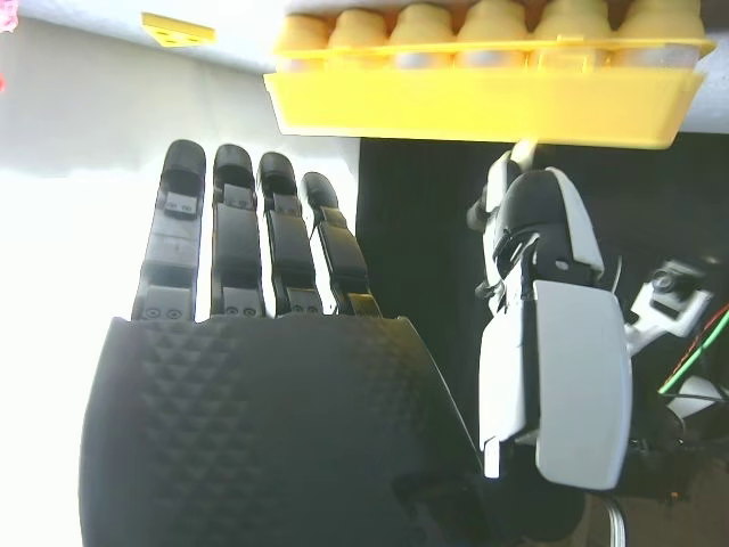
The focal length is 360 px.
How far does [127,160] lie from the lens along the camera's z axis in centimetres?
35.1

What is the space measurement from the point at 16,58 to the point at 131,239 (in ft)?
0.56

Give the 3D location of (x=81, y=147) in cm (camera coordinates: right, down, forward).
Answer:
(-26.4, -12.6, 32.1)

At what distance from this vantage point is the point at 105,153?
33.6 cm

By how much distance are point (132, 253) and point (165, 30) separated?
212mm

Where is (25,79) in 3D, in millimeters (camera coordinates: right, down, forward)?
(-285, -170, 283)

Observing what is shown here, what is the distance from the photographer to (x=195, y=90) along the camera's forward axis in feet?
1.29

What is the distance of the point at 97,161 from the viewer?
332 millimetres

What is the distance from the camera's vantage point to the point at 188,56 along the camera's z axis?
0.38m

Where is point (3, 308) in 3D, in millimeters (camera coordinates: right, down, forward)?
(-316, 21, 298)

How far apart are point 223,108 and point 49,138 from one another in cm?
17.8

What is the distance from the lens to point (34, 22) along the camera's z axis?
0.28 metres

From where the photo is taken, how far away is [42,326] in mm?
320

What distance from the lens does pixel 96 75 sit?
319 millimetres

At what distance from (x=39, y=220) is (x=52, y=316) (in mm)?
88

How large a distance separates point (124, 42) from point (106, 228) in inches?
7.03

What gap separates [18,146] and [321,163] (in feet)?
1.13

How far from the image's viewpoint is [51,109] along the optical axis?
30.0 centimetres
